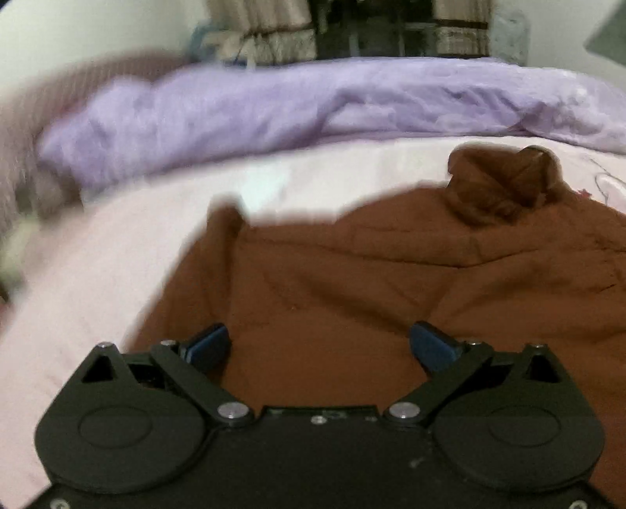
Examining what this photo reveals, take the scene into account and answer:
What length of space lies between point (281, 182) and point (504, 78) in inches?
20.68

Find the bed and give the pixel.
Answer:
(98, 266)

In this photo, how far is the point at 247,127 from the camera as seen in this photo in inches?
17.26

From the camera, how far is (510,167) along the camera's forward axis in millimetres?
213

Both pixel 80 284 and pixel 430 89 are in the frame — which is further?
pixel 430 89

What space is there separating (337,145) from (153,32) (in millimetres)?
2473

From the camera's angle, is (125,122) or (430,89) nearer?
(430,89)

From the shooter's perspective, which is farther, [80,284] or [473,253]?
[80,284]

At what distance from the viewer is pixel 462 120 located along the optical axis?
0.39 m

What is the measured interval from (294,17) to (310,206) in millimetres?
2398

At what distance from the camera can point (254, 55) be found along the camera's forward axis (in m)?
1.91

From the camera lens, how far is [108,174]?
502mm

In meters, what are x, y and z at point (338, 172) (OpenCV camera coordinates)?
(0.014, -0.100, 0.346)

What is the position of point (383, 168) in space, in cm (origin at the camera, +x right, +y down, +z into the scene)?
(6.9, -10.5, 33.8)

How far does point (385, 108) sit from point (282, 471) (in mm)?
472

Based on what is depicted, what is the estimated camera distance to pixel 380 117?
41.0cm

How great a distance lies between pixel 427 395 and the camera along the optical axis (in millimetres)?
66

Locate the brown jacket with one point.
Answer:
[371, 282]

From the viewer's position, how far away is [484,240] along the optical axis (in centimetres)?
18.0
